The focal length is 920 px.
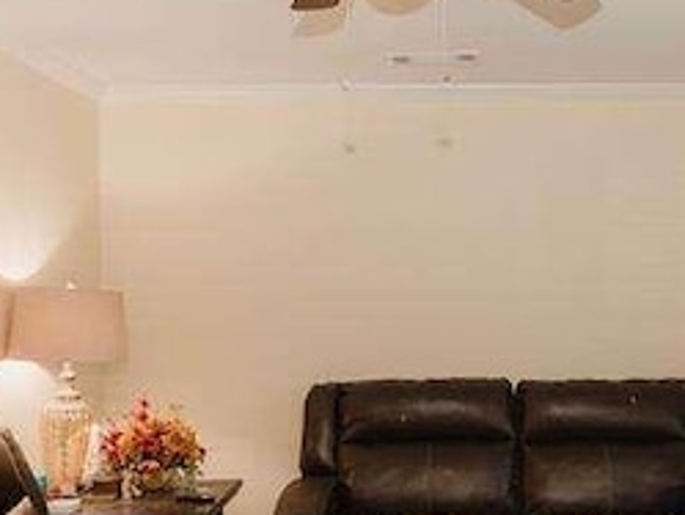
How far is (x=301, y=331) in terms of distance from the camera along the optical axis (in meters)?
4.78

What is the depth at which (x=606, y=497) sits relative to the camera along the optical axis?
3938 millimetres

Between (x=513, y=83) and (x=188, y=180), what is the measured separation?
1717 millimetres

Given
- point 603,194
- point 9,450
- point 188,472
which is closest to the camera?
point 9,450

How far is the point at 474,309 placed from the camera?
15.3 ft

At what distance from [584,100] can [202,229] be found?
2.06 meters

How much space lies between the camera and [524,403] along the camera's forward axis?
13.9ft

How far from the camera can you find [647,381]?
4280mm

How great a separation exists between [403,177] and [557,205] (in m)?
0.80

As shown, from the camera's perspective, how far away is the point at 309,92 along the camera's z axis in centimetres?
479

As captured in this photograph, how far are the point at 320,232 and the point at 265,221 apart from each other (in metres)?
0.29

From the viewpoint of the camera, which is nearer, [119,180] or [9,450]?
[9,450]

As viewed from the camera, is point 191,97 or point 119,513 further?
point 191,97

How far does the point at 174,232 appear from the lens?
4.90m

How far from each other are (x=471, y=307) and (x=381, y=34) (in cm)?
152

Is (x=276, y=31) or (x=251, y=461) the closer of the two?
(x=276, y=31)

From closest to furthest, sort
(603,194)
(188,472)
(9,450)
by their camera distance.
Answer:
(9,450) → (188,472) → (603,194)

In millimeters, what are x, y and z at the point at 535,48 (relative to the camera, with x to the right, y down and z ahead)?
(831, -886, 3926)

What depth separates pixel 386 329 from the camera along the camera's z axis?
4.72m

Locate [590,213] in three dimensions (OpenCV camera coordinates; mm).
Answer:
(1272, -223, 4615)

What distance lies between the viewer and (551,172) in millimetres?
4653

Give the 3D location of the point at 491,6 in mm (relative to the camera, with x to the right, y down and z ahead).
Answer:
(557, -913, 3416)

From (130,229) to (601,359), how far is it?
250 cm
